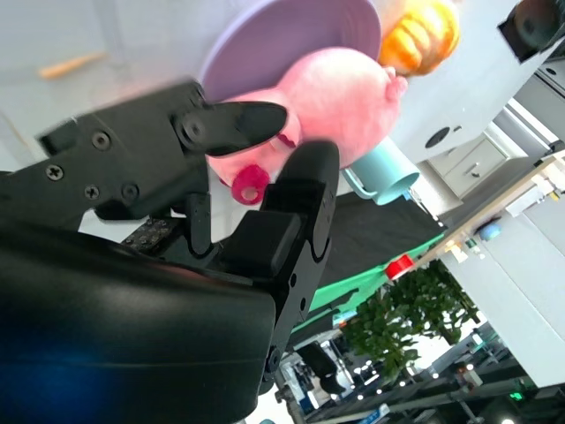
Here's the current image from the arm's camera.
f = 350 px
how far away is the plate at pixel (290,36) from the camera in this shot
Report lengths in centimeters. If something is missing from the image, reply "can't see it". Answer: Around 30.0 centimeters.
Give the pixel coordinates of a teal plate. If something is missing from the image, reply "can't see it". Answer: can't see it
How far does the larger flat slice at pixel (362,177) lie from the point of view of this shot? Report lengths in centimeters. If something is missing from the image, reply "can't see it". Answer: can't see it
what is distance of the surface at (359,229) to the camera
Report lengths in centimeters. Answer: It's about 102.7 centimeters away.
